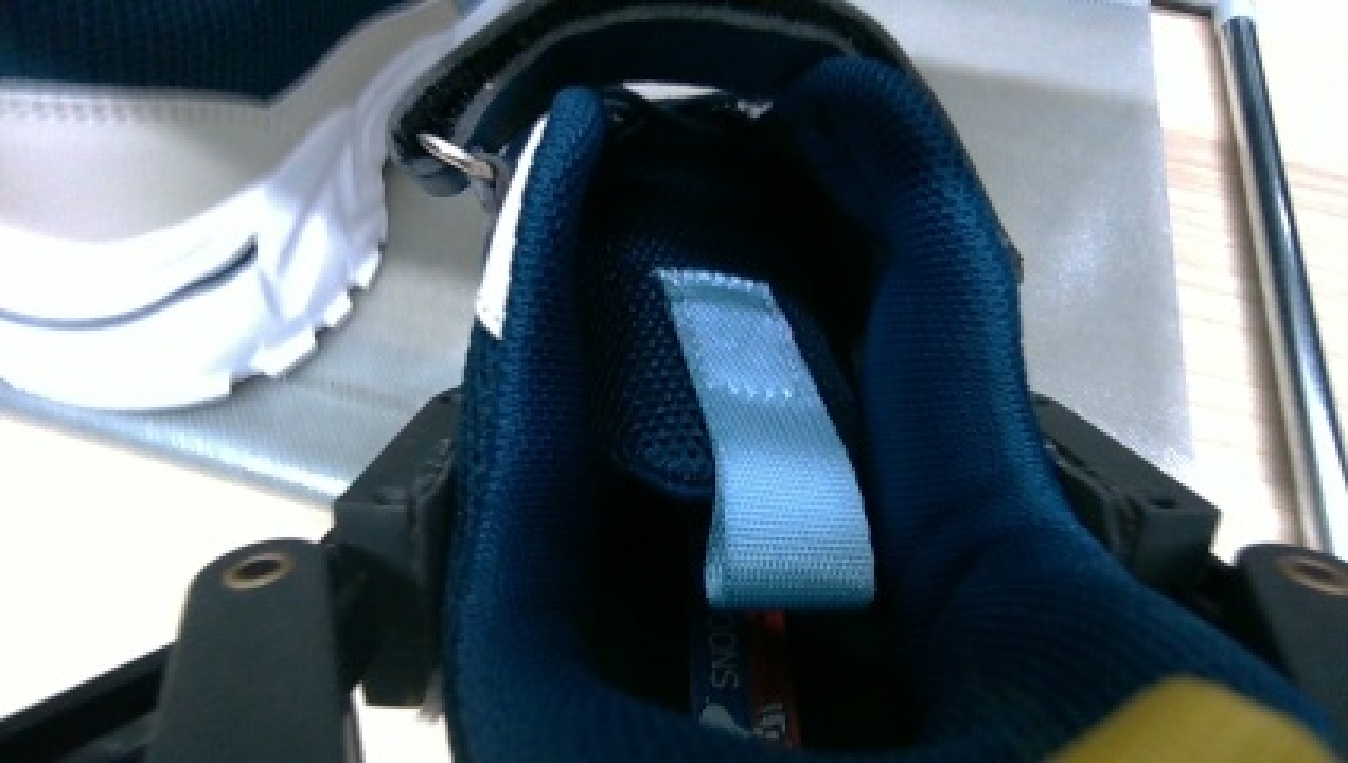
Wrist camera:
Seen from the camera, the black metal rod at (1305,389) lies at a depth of 17 centimeters.
